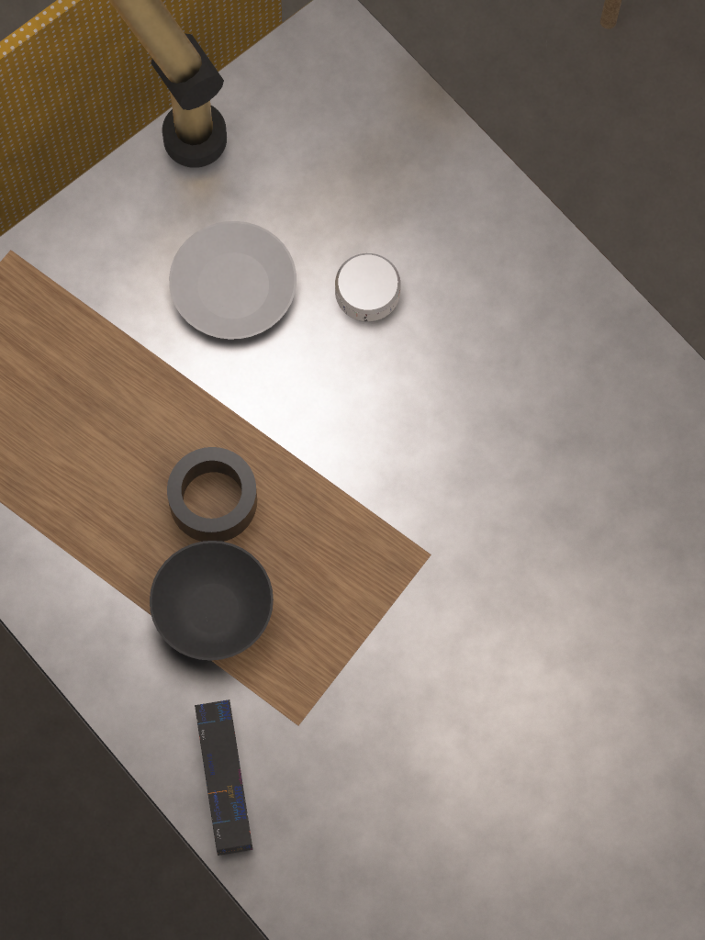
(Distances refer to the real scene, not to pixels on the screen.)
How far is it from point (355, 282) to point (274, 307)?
0.11m

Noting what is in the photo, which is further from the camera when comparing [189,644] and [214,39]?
[214,39]

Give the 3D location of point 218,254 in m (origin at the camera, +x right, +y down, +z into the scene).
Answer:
(-0.176, -0.282, 3.070)

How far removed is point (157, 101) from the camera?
3.46 metres

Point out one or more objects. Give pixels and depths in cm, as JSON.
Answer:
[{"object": "plate", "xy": [232, 280], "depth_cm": 306.0}]

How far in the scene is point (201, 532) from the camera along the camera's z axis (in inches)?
114.76

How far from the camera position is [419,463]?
2.99m

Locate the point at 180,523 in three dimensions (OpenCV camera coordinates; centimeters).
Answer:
(-21.5, 6.7, 292.9)

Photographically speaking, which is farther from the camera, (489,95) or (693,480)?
(489,95)

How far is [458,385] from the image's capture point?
9.918ft

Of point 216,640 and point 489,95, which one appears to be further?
point 489,95

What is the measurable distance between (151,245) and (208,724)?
0.65 metres

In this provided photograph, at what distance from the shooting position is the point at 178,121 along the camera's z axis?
3035 millimetres

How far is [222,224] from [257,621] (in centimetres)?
53.7

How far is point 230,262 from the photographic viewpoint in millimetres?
3068

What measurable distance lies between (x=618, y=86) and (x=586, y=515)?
1.28 metres

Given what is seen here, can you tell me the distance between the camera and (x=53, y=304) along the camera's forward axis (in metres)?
3.05

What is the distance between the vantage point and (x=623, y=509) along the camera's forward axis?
2974mm
